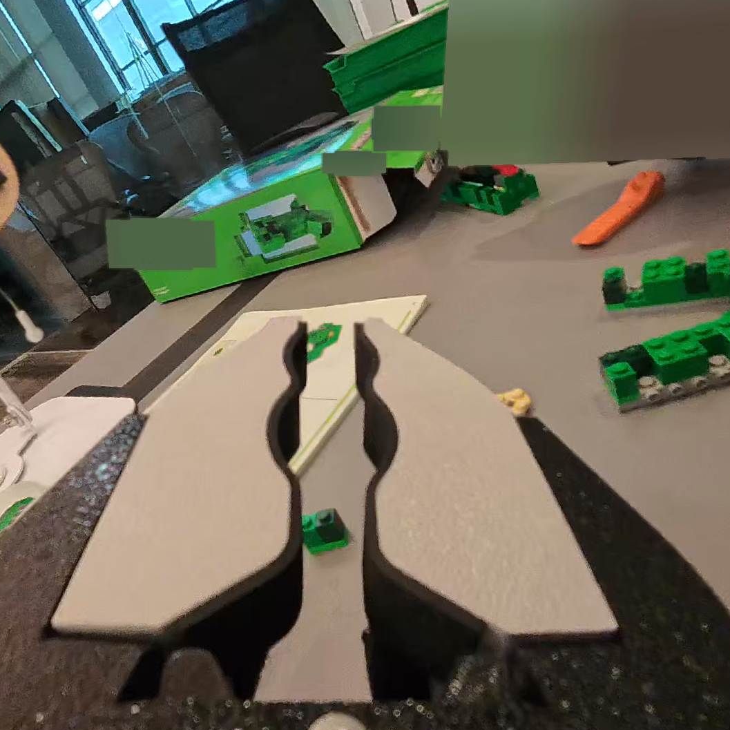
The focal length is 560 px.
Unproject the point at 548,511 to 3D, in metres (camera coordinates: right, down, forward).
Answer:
(0.025, 0.020, 0.080)

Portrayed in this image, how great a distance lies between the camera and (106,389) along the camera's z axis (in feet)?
1.508

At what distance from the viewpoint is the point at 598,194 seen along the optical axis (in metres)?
0.379

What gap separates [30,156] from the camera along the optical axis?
4.499 meters

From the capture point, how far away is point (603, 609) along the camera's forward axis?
2.67 inches

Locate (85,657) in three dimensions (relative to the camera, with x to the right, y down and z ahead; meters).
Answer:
(-0.031, 0.032, 0.059)

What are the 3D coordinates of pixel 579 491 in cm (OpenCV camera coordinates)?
(3.1, 1.8, 8.3)

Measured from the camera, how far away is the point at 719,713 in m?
0.059

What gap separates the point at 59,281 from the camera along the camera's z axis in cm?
342.0

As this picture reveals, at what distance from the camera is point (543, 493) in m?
0.083

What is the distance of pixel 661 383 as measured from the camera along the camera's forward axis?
0.689 ft

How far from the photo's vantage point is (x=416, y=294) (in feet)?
1.209
